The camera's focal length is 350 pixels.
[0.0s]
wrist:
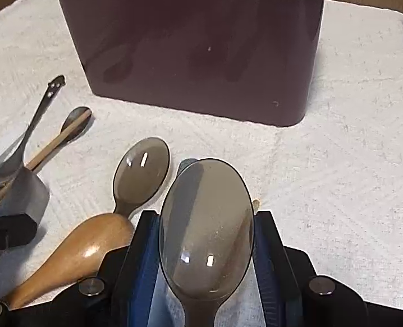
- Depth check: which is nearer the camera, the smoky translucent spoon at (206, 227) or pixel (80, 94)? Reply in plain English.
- It's the smoky translucent spoon at (206, 227).
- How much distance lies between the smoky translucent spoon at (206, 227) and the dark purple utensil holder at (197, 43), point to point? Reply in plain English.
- About 12.8 centimeters, straight-line.
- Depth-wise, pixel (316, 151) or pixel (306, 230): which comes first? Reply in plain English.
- Pixel (306, 230) is closer to the camera.
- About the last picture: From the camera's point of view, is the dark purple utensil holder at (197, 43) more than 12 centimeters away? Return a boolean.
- true
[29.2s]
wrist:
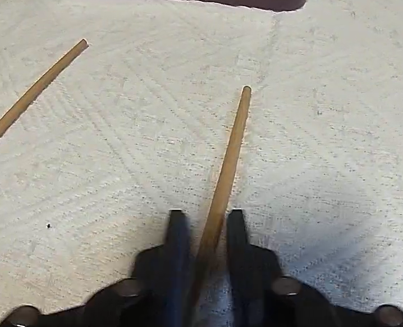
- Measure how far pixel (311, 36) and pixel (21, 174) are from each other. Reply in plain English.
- Around 16.9 centimeters.
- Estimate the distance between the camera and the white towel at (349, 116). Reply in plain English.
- Approximately 15.0 centimeters.
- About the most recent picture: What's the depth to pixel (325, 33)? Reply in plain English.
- The depth is 17.8 centimeters.
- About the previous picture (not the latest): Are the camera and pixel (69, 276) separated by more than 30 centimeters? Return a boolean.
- false
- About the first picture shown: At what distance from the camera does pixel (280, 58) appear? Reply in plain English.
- The camera is 19.4 centimeters from pixel (280, 58).
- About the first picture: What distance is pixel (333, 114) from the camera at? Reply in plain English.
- Approximately 24.2 centimeters.
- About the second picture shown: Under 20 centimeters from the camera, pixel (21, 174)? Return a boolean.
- true
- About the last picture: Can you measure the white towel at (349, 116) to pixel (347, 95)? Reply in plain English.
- roughly 1.2 centimeters
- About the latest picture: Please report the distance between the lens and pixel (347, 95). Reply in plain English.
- About 15.6 centimeters from the camera.
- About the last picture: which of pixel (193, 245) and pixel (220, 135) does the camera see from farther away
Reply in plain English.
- It's pixel (220, 135).
